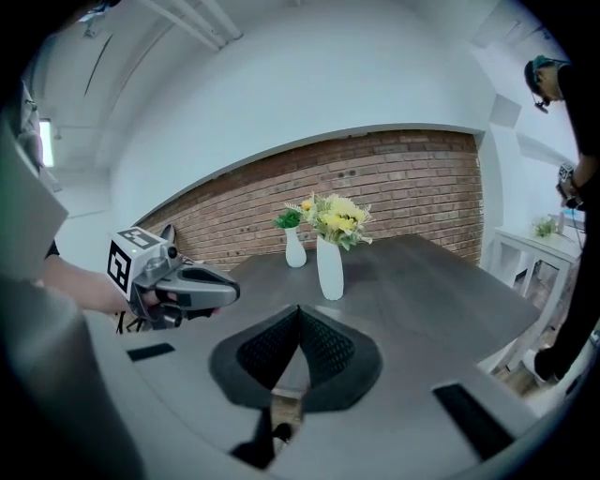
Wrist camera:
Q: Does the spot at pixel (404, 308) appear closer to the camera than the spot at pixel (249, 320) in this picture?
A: Yes
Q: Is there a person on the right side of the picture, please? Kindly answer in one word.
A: Yes
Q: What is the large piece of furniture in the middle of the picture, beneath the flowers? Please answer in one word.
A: Table
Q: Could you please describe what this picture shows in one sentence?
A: A wide-angle view from a gripper shows a dark table with two white vases of flowers and greenery in front of a brick wall, with a hand-held device on the left and a person standing on the right.
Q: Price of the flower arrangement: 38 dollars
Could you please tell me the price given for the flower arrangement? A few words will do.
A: 38 dollars
